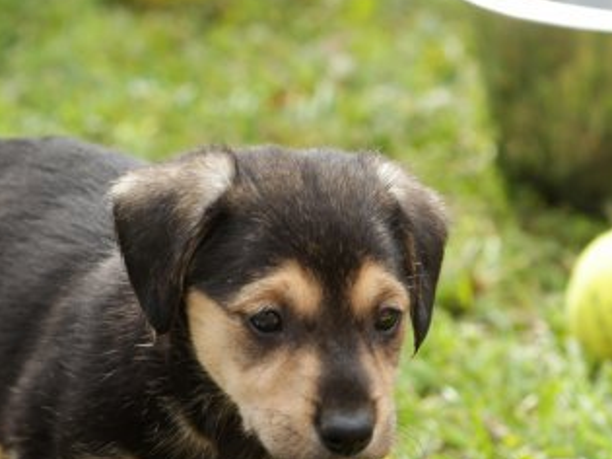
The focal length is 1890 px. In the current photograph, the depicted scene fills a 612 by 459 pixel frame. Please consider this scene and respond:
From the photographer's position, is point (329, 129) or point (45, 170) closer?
point (45, 170)

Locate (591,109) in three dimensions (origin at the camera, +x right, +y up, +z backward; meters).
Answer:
(0.78, 0.32, -5.18)

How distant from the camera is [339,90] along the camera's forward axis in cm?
611

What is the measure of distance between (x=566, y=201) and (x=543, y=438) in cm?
141

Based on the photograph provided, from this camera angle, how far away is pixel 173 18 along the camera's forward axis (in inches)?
266

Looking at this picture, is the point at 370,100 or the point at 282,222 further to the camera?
the point at 370,100

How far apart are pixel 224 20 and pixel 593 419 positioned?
2941 millimetres

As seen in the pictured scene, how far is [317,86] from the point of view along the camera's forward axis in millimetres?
6091

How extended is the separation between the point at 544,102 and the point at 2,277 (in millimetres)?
2268

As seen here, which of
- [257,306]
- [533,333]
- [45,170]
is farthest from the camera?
[533,333]

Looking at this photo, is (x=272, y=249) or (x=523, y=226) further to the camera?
(x=523, y=226)

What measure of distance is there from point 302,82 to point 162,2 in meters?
0.94

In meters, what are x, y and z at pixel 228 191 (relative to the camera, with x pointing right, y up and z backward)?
(-0.12, 0.06, -2.86)

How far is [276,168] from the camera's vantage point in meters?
2.89

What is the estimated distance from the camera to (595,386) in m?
4.39

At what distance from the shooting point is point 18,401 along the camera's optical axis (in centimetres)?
313

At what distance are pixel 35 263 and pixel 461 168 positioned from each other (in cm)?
251

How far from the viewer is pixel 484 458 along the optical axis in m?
4.06

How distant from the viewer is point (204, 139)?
18.4 feet

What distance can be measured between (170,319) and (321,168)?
1.08ft

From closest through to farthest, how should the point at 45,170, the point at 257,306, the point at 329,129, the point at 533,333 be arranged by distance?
1. the point at 257,306
2. the point at 45,170
3. the point at 533,333
4. the point at 329,129

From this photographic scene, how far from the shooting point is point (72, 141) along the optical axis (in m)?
3.68

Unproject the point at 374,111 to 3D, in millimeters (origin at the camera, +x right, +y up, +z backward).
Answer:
(211, 364, -5906)
